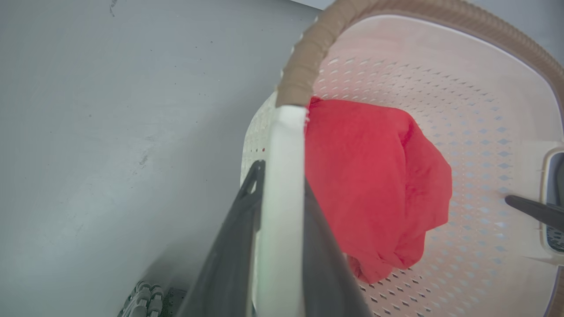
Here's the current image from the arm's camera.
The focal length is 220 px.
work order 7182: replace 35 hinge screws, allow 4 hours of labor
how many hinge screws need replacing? 35 hinge screws need replacing.
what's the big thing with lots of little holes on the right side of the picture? it's a pale plastic basket with a tan rim.
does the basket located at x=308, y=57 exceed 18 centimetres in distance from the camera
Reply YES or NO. NO
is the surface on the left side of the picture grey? yes, it's a plain grey surface.
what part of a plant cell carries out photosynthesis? the chloroplast
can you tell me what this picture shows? a close view from above of a pale perforated basket with a crumpled red cloth in it, sitting on a plain grey surface, with dark gripper fingers at the bottom.
